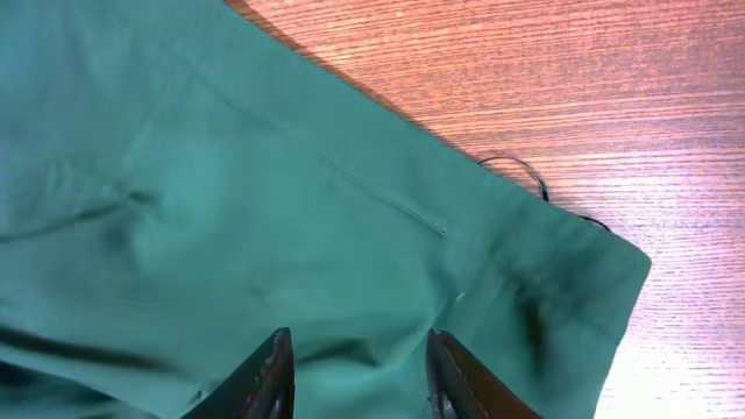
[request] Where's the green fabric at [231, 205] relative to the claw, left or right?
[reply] left
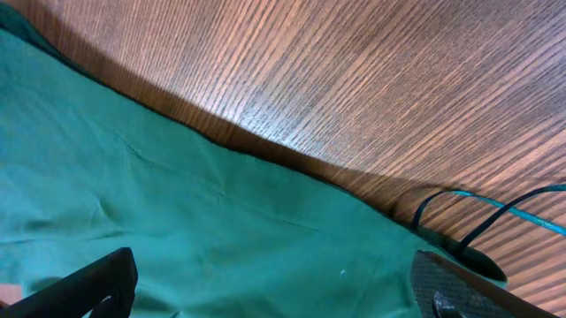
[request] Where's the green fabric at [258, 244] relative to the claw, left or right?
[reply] left
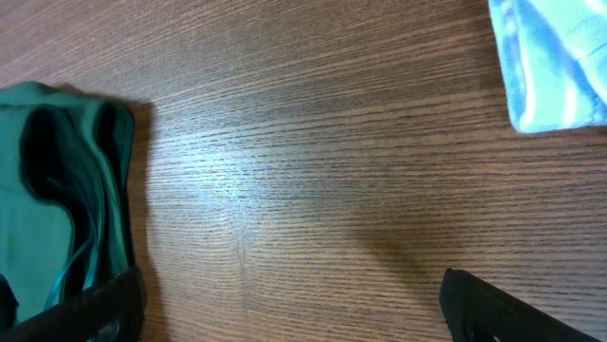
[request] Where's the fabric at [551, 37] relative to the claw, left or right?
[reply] right
